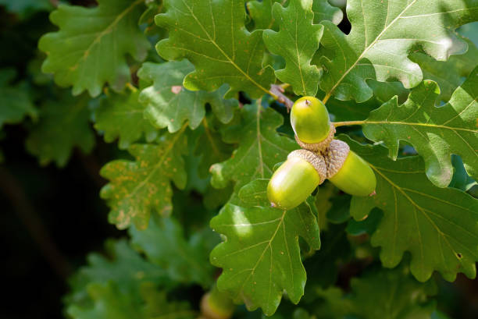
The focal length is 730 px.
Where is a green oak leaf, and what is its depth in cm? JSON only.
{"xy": [262, 249], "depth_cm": 29.2}
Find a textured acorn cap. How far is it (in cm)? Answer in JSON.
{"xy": [312, 161], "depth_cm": 27.7}
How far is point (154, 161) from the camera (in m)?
0.35
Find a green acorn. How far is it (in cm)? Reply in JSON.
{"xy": [296, 178], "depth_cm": 27.0}
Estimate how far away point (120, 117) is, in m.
0.37
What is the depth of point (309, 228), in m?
0.29
